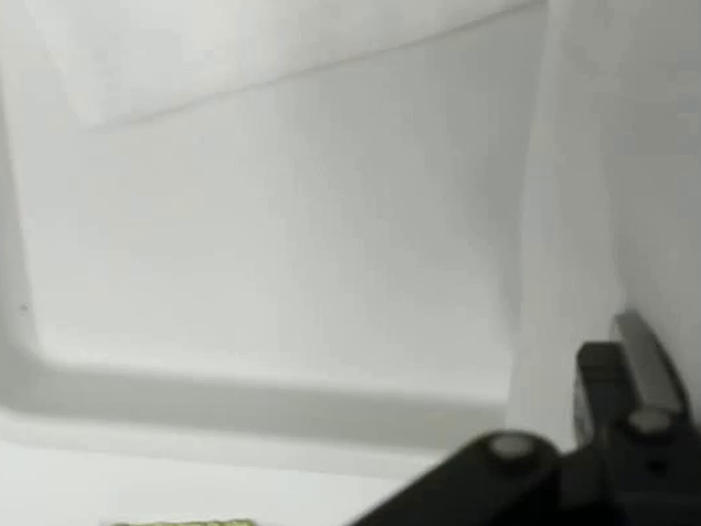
- lens-to-spot at [69, 49] distance: 28 cm
- lens-to-spot at [363, 505] distance: 35 cm
- lens-to-spot at [316, 441] distance: 32 cm
- lens-to-spot at [683, 349] distance: 14 cm
- lens-to-spot at [196, 401] distance: 33 cm
- lens-to-spot at [257, 220] distance: 30 cm
- the spot at [316, 441] to the spot at [683, 349] straight line: 19 cm
- the spot at [379, 103] camera distance: 28 cm
